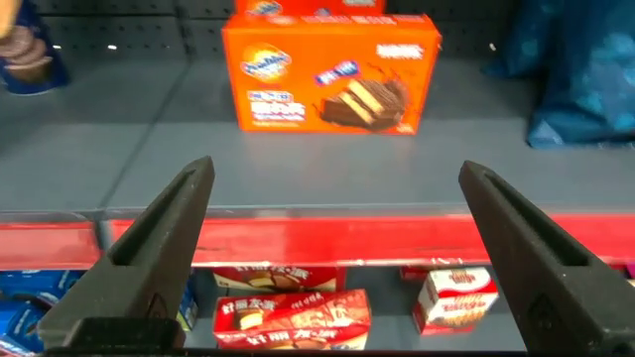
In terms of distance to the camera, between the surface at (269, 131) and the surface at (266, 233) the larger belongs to the surface at (269, 131).
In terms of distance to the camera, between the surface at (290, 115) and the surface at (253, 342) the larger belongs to the surface at (253, 342).
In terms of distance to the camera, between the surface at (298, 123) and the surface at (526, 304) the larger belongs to the surface at (298, 123).
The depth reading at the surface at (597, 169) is 295 millimeters.
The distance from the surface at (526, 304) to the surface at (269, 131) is 277 millimeters.
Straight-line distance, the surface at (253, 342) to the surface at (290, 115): 358 millimeters.
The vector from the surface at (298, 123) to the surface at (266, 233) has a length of 121 millimeters.
